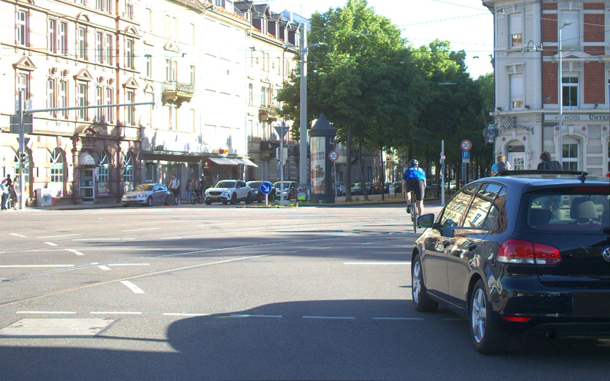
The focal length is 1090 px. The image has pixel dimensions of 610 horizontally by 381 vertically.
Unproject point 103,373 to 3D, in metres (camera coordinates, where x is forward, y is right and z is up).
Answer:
(7.93, -1.46, -1.35)

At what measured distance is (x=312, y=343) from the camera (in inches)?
368

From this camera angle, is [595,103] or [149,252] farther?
[595,103]

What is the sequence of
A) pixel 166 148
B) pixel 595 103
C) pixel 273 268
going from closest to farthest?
1. pixel 273 268
2. pixel 595 103
3. pixel 166 148

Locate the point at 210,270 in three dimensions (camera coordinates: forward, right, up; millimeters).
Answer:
(15772, -1339, -1200)

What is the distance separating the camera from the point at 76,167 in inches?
2642

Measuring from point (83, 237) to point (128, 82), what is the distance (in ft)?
168

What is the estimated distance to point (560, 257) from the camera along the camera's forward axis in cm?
803

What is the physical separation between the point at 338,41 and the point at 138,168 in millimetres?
16845

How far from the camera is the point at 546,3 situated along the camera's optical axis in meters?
57.5

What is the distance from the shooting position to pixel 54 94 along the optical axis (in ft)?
210

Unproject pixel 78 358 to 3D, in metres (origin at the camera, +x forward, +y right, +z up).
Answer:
(8.34, -1.72, -1.31)

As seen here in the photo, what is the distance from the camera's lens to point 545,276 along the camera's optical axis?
8077mm

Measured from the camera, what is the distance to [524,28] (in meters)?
58.9

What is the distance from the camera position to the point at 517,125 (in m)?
59.1

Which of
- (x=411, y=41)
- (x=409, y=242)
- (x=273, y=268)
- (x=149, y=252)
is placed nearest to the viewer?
(x=273, y=268)

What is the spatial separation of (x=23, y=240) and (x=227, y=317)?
13.0m

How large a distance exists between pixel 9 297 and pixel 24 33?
5109cm

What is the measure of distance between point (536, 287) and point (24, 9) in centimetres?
5649

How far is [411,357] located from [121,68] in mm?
65915

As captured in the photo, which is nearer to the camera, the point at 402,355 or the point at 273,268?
the point at 402,355

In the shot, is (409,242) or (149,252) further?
(409,242)

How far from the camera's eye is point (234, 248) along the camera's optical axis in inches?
785
